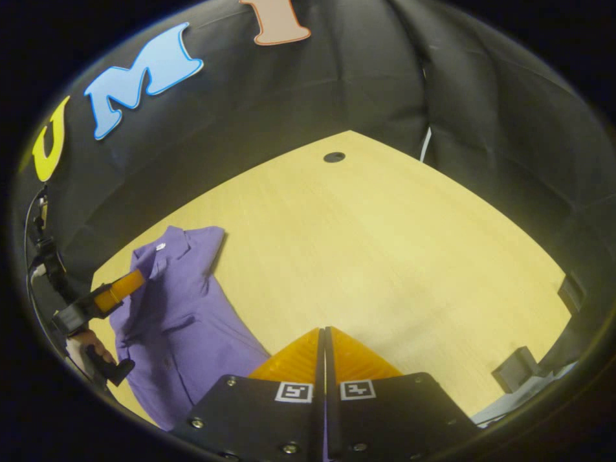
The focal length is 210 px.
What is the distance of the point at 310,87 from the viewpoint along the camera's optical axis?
451 mm

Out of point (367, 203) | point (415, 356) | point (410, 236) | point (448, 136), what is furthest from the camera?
point (448, 136)

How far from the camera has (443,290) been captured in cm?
21.2

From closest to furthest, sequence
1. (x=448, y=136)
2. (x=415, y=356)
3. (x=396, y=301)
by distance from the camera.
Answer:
(x=415, y=356) → (x=396, y=301) → (x=448, y=136)

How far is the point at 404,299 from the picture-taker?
0.222m

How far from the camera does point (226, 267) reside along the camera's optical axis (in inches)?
13.09

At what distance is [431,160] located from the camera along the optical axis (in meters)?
0.595

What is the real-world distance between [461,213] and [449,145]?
0.379 meters

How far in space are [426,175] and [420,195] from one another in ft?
0.272

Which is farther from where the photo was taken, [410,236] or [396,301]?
[410,236]

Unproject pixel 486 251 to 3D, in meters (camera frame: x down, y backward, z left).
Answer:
(0.033, -0.223, -0.266)

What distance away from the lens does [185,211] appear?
0.517 metres

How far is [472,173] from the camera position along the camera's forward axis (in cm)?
45.3

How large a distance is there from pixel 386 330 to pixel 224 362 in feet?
0.702

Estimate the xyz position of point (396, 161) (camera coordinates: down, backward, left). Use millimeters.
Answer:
(-190, -435, -209)

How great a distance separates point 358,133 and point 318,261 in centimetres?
52.2

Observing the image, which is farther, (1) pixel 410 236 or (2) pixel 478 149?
(2) pixel 478 149

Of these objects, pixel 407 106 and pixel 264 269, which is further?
pixel 407 106

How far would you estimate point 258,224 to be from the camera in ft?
1.289

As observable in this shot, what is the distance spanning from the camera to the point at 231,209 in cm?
45.6

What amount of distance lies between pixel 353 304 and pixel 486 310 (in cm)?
18.1

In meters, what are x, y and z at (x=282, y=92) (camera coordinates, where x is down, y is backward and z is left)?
(-0.434, -0.448, 0.079)

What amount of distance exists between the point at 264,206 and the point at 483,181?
618 millimetres
